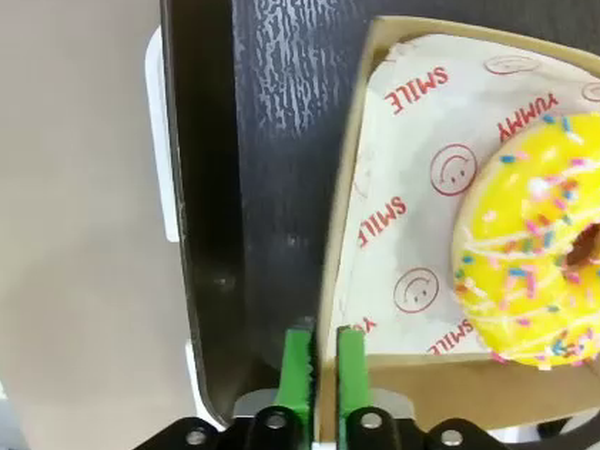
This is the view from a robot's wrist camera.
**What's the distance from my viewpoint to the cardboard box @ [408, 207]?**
16.5 centimetres

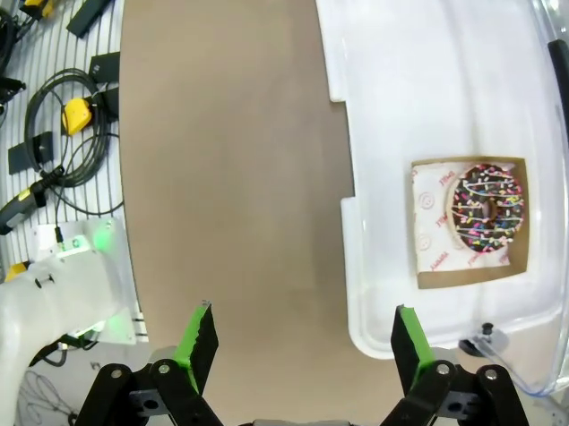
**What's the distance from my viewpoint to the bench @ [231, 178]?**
32.4 centimetres

